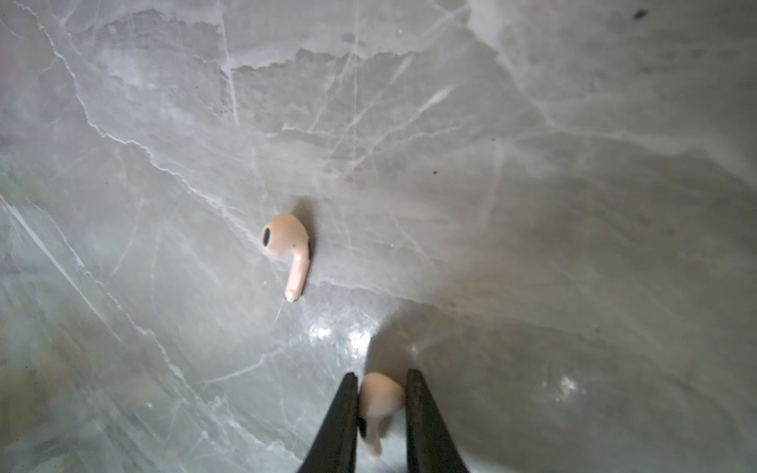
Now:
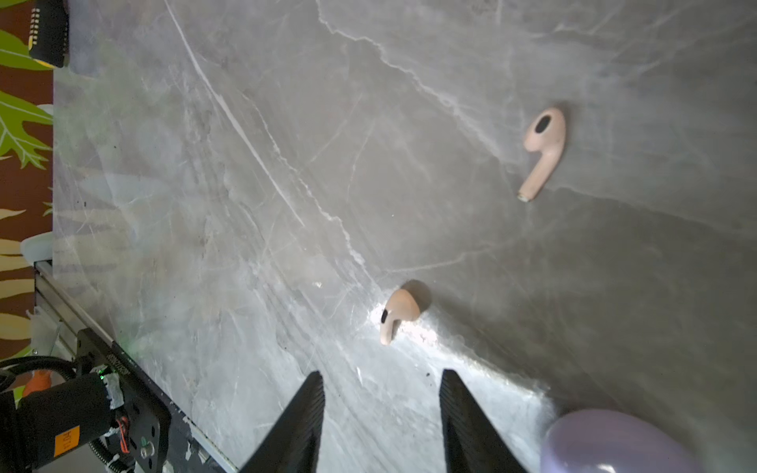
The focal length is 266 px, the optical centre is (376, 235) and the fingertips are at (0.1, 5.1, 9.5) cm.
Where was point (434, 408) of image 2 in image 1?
out of view
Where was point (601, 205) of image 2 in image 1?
[355, 296]
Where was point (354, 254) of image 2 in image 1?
[173, 367]
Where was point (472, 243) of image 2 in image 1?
[267, 345]
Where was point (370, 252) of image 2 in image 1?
[185, 364]
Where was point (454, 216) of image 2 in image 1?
[247, 318]
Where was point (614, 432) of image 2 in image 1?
out of view
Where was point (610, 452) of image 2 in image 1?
out of view
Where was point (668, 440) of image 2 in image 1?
out of view
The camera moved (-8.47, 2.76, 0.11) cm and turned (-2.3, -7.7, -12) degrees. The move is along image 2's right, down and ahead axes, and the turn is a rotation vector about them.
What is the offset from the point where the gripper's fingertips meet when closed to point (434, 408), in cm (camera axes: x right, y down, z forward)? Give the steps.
Same point in image 1: out of view, so can't triangulate
Depth ≈ 13.7 cm
Right of the camera ≈ 3.0 cm
Down from the camera ≈ 8.3 cm
From the fingertips = (right, down, depth) − fingertips = (3.0, 8.3, 13.7) − (0.1, 5.1, 9.5) = (2.9, 3.2, 4.2) cm
Between the fingers? no
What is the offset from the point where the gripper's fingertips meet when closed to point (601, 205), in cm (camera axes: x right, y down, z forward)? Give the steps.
Same point in image 1: (355, 296)
Lens distortion: small
Corrected for the turn = (355, 296) rotated by (2.3, 7.7, 12) degrees = (380, 283)
Disparity in x = 380 − 601 = -221 px
Pixels from centre = 380 − 376 = 4 px
Depth = (focal length × move right − pixels from centre × move ahead) / disparity = (266 × (-8.47) − 4 × 0.11) / (-221) = (-2253.02 − 0.44) / (-221) = -2253.46 / (-221) = 10.2 cm
Right of the camera = (x − centre x) × depth / focal length = (601 − 376) × 10.2 / 266 = 8.6 cm
Down from the camera = (y − centre y) × depth / focal length = (205 − 235) × 10.2 / 266 = -1.2 cm
From the fingertips = (right, down, depth) − fingertips = (8.6, -1.2, 10.2) − (0.1, 5.1, 9.5) = (8.5, -6.3, 0.7) cm
Between the fingers? no
